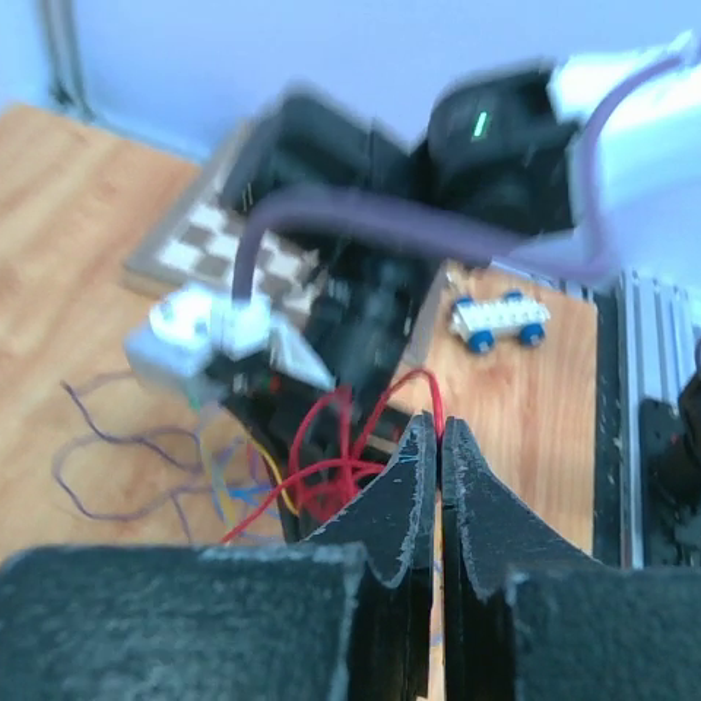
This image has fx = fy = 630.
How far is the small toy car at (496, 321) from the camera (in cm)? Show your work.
Real size ≈ 11.2 cm
Edges: (450, 328), (550, 314)
Apparent size = √((550 − 450)² + (328 − 314)²) = 101 px
Distance from the camera = focal length × real size ÷ apparent size = 630 × 11.2 ÷ 101 = 69.9 cm
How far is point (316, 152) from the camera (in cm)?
28.4
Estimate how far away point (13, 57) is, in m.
0.68
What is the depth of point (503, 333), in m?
0.67
